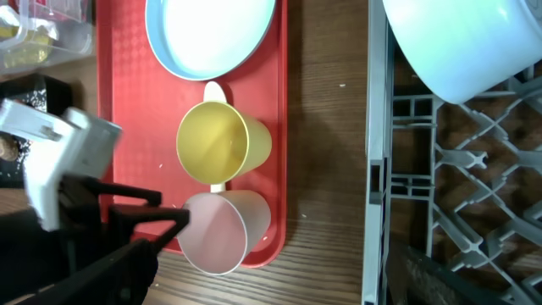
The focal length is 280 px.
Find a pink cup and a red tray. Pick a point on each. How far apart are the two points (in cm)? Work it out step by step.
Pink cup: pixel (223, 233), depth ≈ 29.0 cm
Red tray: pixel (147, 98), depth ≈ 38.7 cm
Gap in the image plane ≈ 20.2 cm
Depth gap = 38.7 - 29.0 = 9.7 cm
Distance = sqrt(gap in the image plane^2 + depth gap^2) = sqrt(20.2^2 + 9.7^2) = 22.4 cm
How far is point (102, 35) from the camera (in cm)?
40.7
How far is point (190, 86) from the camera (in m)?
0.357
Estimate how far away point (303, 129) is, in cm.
30.0
